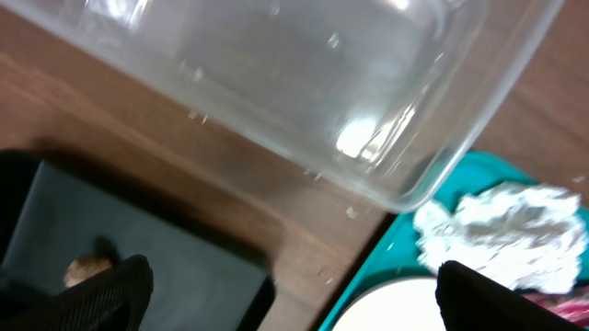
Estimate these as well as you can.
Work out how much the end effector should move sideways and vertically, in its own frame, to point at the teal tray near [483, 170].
175 millimetres right / 52 millimetres down.

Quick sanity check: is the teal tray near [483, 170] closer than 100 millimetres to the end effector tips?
No.

